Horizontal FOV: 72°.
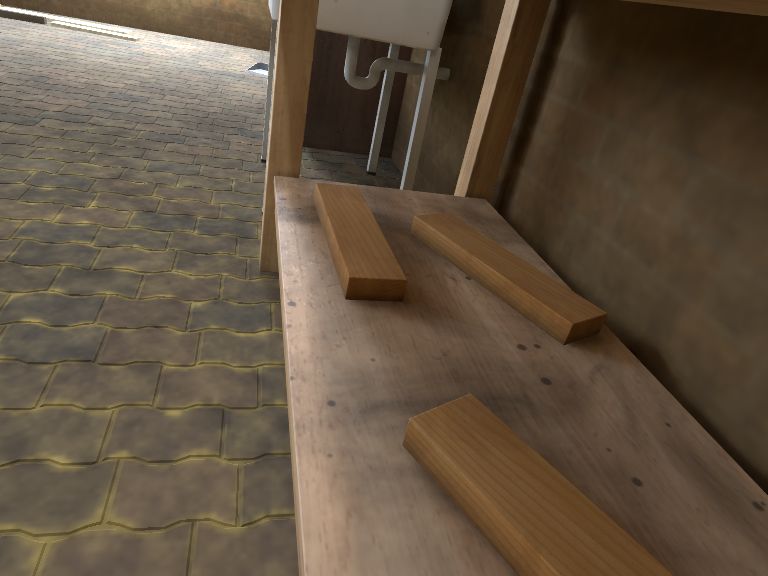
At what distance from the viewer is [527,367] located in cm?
70.1

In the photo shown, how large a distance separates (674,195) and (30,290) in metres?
1.174

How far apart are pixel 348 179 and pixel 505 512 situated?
5.489 ft

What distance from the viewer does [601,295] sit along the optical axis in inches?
36.93

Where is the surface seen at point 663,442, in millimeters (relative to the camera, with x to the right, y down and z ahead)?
(329, 182, 620)

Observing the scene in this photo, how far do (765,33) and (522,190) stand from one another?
23.21 inches

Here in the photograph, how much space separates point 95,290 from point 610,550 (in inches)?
40.89

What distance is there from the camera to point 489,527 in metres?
0.454

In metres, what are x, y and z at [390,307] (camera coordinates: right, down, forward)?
(0.009, 0.028, 0.767)

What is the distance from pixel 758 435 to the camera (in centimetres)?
64.5

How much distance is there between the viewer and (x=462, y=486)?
473 mm

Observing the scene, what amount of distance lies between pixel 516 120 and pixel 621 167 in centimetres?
42.4

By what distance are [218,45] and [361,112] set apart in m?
2.663

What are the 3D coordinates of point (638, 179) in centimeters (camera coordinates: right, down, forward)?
(41.9, -17.9, 86.6)

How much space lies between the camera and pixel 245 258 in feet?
4.334

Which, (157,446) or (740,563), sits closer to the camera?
(740,563)

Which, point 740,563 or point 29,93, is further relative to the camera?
point 29,93

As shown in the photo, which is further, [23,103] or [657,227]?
[23,103]

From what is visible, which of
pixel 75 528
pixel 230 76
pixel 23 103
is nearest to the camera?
pixel 75 528

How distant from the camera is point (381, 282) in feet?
2.491

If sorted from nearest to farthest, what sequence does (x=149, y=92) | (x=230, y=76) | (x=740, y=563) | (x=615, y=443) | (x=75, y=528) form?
1. (x=740, y=563)
2. (x=615, y=443)
3. (x=75, y=528)
4. (x=149, y=92)
5. (x=230, y=76)

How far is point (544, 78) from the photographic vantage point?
45.74 inches

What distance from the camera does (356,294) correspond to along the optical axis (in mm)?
760
